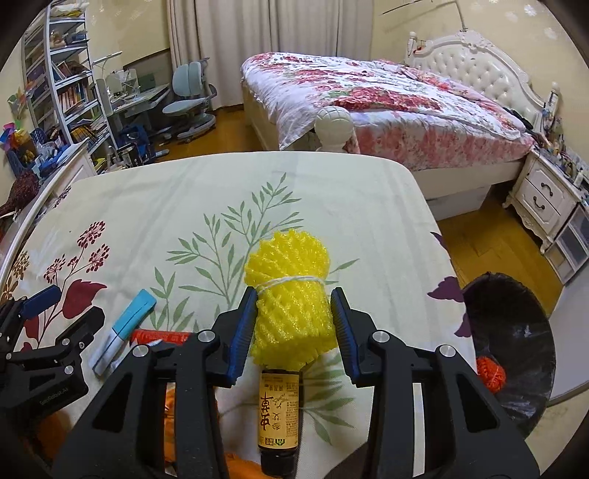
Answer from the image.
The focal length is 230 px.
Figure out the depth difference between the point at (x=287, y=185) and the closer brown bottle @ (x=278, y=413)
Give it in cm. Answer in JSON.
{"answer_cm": 17.0}
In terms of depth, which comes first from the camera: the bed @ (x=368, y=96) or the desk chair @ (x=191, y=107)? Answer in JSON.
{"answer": "bed"}
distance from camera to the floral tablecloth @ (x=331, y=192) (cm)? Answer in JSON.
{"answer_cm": 26.0}
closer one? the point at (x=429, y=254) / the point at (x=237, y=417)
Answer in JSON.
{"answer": "point at (x=237, y=417)"}
